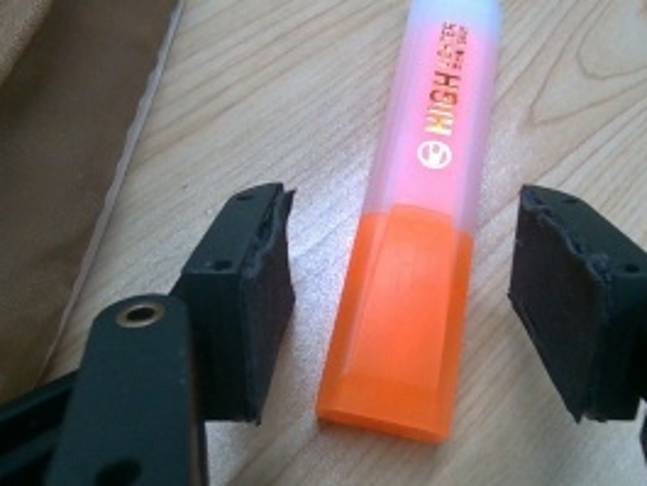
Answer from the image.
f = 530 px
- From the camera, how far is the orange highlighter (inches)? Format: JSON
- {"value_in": 4.1}
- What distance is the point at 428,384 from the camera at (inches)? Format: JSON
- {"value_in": 3.6}
